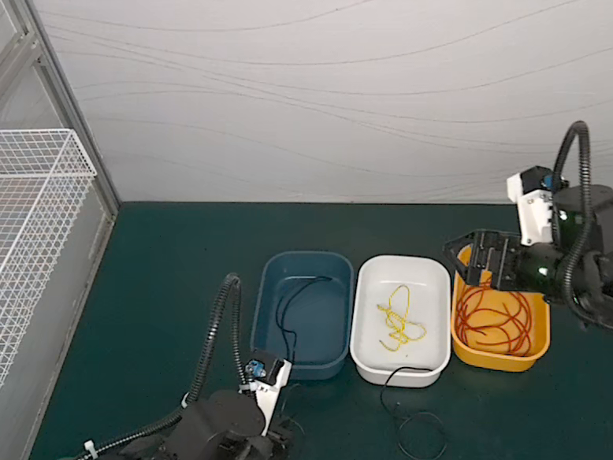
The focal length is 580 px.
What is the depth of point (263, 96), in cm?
106.8
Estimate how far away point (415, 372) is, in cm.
91.3
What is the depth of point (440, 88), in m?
1.047
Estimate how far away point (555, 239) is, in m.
0.579
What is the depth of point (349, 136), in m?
1.131
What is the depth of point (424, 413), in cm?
93.1
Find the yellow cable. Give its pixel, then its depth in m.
(396, 313), 1.023 m
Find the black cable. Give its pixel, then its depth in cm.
(320, 276), 110.0 cm
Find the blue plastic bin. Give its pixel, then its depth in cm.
(321, 283), 109.8 cm
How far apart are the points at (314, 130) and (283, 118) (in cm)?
6.4
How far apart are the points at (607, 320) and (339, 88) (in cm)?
69.4
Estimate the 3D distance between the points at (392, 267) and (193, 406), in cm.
59.7
